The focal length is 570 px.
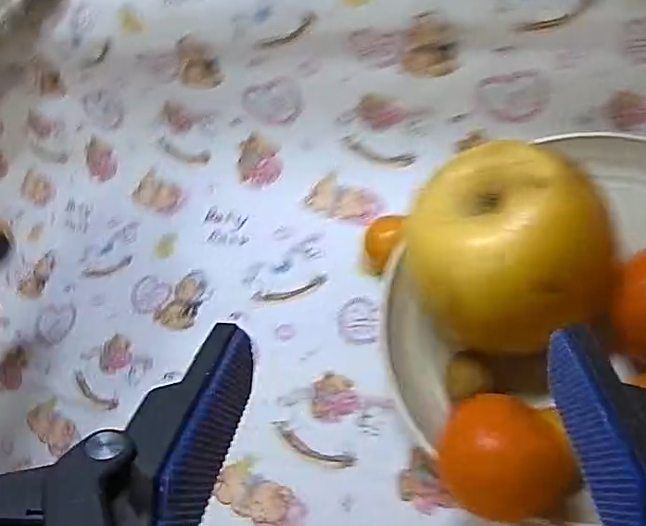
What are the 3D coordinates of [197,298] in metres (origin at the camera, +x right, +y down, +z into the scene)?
(-0.070, 0.021, 0.314)

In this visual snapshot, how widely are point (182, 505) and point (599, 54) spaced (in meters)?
0.249

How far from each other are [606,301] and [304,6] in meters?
0.190

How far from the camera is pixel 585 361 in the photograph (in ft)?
0.309

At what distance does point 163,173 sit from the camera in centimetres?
37.2

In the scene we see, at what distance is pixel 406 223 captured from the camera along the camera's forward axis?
0.724 ft

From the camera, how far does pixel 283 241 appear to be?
32.0cm

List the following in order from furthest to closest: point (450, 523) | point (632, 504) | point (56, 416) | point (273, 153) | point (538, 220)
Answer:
point (273, 153), point (56, 416), point (450, 523), point (538, 220), point (632, 504)

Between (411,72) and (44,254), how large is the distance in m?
0.283

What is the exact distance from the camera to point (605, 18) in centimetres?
21.3

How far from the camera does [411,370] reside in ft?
0.777

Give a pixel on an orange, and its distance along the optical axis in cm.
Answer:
(500, 455), 15.9 cm

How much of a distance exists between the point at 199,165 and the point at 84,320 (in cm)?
12.3

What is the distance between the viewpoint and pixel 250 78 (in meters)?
0.302

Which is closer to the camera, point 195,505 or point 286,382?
point 195,505

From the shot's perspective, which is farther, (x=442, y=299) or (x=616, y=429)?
(x=442, y=299)

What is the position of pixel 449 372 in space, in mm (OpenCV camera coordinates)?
(50, 45, 225)

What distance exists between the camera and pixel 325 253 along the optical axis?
30.7cm

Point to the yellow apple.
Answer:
[509, 246]
